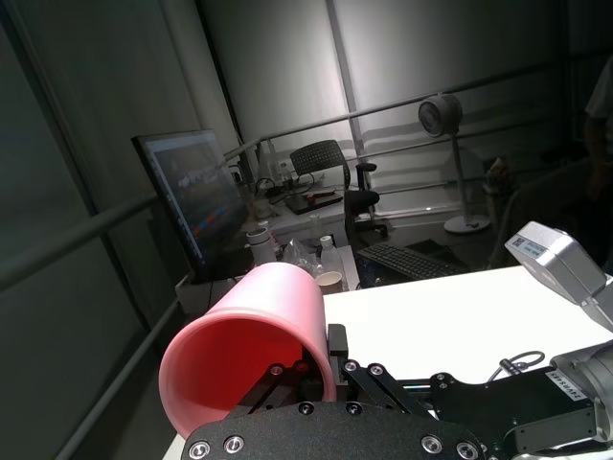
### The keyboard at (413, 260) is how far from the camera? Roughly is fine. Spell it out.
four feet

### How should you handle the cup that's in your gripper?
Hold it with a gentle but steady grip so it neither slips nor gets squashed.

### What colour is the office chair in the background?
The office chair is black.

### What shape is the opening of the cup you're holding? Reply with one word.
Round

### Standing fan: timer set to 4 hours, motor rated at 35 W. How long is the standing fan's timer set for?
4 hours

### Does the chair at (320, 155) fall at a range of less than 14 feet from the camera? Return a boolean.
true

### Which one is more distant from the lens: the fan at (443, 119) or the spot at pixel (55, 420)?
the fan at (443, 119)

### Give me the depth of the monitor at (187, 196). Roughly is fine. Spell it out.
three feet

